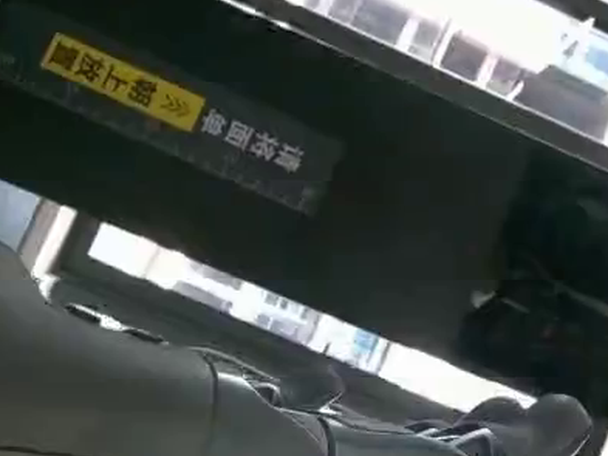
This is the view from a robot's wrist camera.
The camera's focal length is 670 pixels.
Question: please estimate depth for the black scanner column seen at (457, 248)
Reply in plain English.
Answer: That's 41.9 centimeters.

Question: Can you tell how far point (593, 27) is from the camera? Reply in plain English.
Answer: 237.8 centimeters, roughly.

Question: For this image, determine the depth of point (539, 201). Reply in plain English.
Answer: That's 41.7 centimeters.

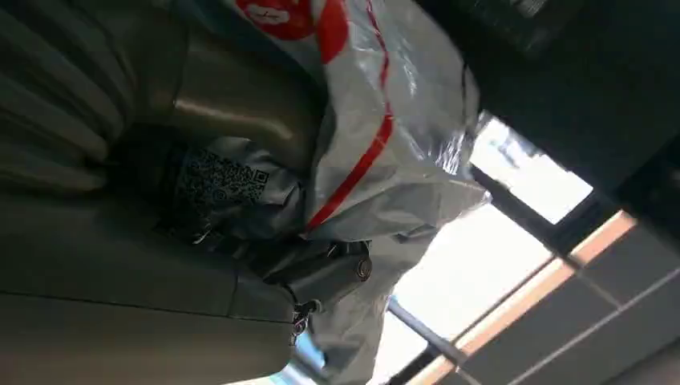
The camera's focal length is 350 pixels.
Question: please estimate depth for point (609, 271)
Reply in plain English.
Answer: That's 203.0 centimeters.

Question: Can you tell how far point (661, 158) is from the camera? Reply in plain English.
Answer: 26.0 centimeters, roughly.

Question: For this image, determine the depth of point (540, 334). Reply in plain English.
Answer: That's 218.5 centimeters.

